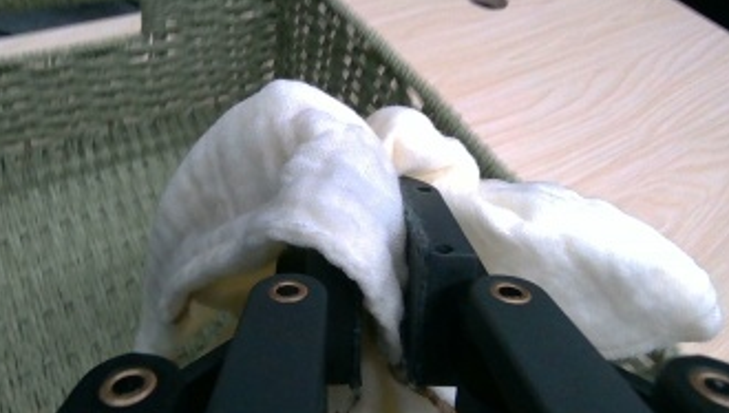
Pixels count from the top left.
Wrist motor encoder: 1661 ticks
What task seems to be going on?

Moving a cloth into or out of a basket

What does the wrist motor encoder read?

1661 ticks

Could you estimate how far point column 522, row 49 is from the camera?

Roughly 19 in.

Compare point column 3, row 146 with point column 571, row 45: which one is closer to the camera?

Point column 3, row 146.

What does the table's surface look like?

It has a pale wood-grain pattern.

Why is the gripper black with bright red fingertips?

The gripper's fingertips are not red; they are black.

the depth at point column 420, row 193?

Roughly 4 in.

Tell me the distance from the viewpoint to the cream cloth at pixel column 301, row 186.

Roughly 4 in.

